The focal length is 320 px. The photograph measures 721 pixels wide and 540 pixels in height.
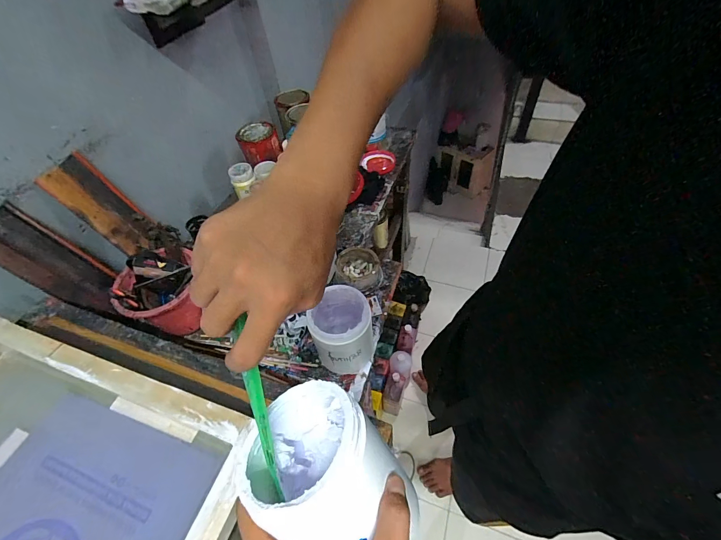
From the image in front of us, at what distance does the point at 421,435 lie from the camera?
4.021 feet

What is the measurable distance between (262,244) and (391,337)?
110.9 cm

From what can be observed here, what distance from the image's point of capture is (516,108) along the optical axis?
7.136ft

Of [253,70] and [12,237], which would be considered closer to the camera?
[12,237]

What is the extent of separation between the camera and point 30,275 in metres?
0.55

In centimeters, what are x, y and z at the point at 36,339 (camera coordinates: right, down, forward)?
(-43.9, 9.4, 43.7)

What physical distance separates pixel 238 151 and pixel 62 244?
59.9 centimetres

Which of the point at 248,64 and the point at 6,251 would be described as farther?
the point at 248,64

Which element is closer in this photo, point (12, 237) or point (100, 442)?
point (100, 442)

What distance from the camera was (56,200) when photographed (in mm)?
592

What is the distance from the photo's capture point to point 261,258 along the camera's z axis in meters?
0.19

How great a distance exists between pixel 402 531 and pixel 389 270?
53.7 cm

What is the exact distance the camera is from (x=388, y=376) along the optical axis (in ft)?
3.85

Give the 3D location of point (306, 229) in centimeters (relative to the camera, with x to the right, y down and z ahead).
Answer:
(-3.5, -2.6, 21.1)

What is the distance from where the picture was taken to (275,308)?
0.19m

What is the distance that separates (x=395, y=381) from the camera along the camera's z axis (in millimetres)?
1136

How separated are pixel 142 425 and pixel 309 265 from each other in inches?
14.34

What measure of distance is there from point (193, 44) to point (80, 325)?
2.221 ft

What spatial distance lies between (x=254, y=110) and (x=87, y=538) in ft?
3.61

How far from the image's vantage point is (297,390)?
27.7 cm

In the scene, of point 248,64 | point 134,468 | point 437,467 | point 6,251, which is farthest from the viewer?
point 437,467

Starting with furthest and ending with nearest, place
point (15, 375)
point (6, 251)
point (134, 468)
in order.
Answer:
point (6, 251) > point (15, 375) > point (134, 468)

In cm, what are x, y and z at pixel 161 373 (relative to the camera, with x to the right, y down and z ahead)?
(-27.3, 14.2, 44.3)
